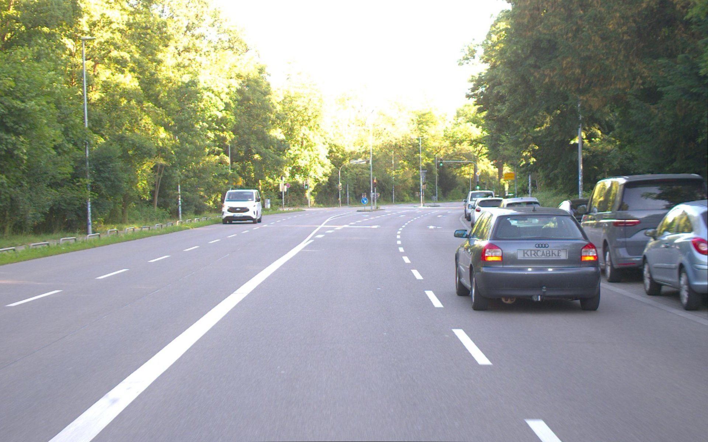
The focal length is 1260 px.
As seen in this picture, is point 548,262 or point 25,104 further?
point 25,104

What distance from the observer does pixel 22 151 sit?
45007mm

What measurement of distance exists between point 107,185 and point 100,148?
79.1 inches

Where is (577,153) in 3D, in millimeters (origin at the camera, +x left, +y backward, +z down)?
(-10950, -61341, -3039)

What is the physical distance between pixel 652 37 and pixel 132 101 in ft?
97.5

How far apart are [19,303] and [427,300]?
19.6 feet

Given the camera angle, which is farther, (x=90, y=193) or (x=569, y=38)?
(x=90, y=193)

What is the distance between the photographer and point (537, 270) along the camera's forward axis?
1573cm

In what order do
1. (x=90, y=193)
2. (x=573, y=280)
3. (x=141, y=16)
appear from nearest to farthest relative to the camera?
(x=573, y=280)
(x=90, y=193)
(x=141, y=16)

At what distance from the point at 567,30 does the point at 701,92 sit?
6.21 meters

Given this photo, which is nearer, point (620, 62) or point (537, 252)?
point (537, 252)

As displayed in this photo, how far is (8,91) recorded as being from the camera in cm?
4195

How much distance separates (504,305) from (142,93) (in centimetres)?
4506

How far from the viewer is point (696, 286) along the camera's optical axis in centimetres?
1692

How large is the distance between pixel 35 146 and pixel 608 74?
1981 cm

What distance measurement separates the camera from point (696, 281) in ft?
55.7

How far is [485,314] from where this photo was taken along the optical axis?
1674cm

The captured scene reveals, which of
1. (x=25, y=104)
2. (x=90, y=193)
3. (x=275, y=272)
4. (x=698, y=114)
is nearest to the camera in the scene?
(x=275, y=272)

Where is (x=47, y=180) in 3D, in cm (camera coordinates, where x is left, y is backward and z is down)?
(1155, -4789, -136)

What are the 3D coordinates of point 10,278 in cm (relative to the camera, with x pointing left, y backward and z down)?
(639, -2365, 115)

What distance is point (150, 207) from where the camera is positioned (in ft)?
256

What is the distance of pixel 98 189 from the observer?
175ft

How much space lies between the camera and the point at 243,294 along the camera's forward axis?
65.0 ft
